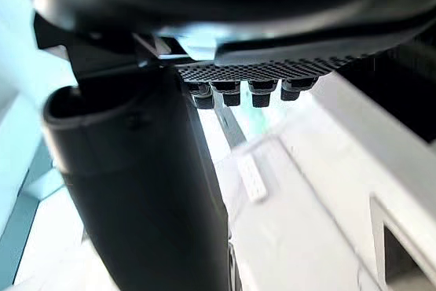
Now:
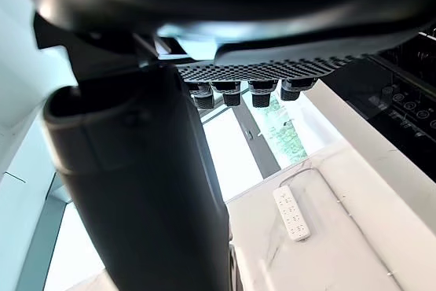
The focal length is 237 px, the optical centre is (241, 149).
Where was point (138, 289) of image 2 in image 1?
on the gripper
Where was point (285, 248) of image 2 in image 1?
[246, 210]
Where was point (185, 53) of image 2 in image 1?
on the gripper
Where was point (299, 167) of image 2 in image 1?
[262, 138]
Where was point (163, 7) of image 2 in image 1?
on the gripper
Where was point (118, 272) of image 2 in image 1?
on the gripper
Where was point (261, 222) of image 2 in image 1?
[225, 189]
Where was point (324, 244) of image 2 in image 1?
[280, 201]
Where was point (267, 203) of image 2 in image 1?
[232, 173]
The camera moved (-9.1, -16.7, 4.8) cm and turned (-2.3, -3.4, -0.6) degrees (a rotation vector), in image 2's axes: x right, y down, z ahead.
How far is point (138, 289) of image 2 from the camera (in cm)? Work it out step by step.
Match in image 1: it moves with the camera, so can't triangulate
Depth ≈ 5.6 cm
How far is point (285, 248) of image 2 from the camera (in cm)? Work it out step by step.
Match in image 1: (246, 210)
Lens distortion: small
Corrected for the turn = (246, 210) rotated by (2.3, 3.4, 0.6) degrees = (259, 200)
Parallax in y = 200 − 248 = -48 px
Pixels from centre = 200 − 149 = 51 px
Depth = (focal length × move down − pixels from centre × move ahead) / parallax = (237 × (-16.7) − 51 × 4.8) / (-48) = (-3957.9 − 244.8) / (-48) = -4202.7 / (-48) = 87.6 cm
